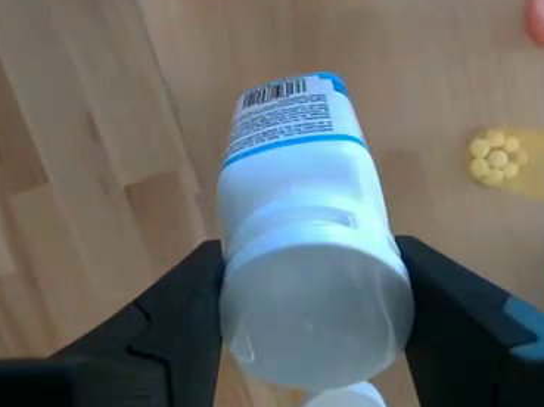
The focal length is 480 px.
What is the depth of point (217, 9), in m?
0.17
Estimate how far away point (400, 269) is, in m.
0.09
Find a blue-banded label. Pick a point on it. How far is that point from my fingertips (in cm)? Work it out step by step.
Where the fingertips would meet: at (309, 258), depth: about 10.9 cm
Blue-banded label: at (294, 111), depth: about 11.4 cm
Ahead = object depth - fingertip depth = 11.4 - 10.9 = 0.5 cm
Right of the fingertips: about -0.3 cm
Down from the fingertips: about -3.4 cm
Straight-line distance = sqrt(ahead^2 + right^2 + down^2) = sqrt(0.5^2 + (-0.3)^2 + (-3.4)^2) = 3.4 cm
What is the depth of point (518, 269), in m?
0.18
